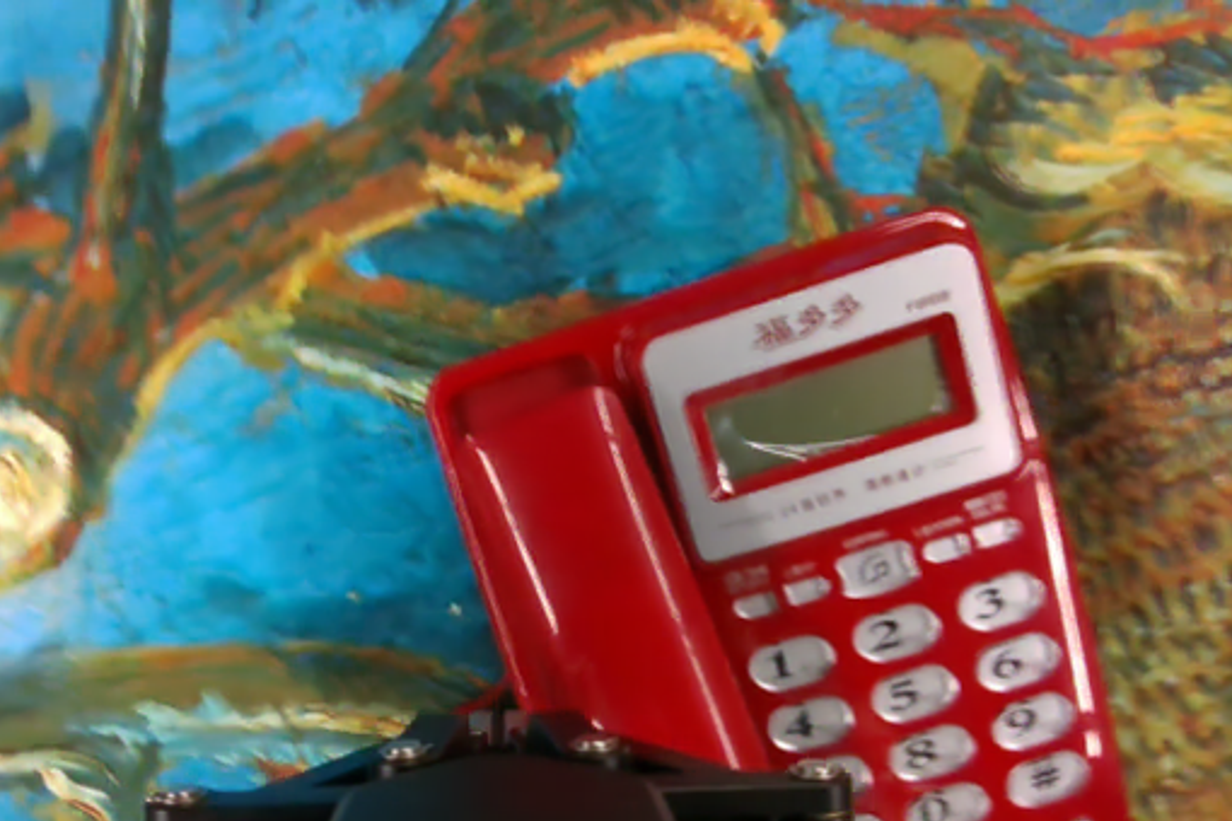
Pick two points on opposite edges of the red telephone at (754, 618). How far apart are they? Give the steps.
Real size ≈ 16.2 cm
Endpoints: (515, 692), (1060, 525)
Size in pixels = √((1060 − 515)² + (692 − 525)²) = 570 px
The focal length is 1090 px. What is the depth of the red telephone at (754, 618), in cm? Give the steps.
Depth = focal length × real size / size in pixels = 1090 × 16.2 / 570 = 31.0 cm
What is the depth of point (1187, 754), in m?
0.348
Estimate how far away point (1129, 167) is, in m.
0.351
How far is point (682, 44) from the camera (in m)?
0.367
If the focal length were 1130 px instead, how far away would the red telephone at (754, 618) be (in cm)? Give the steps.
Depth = focal length × real size / size in pixels = 1130 × 16.2 / 570 = 32.1 cm
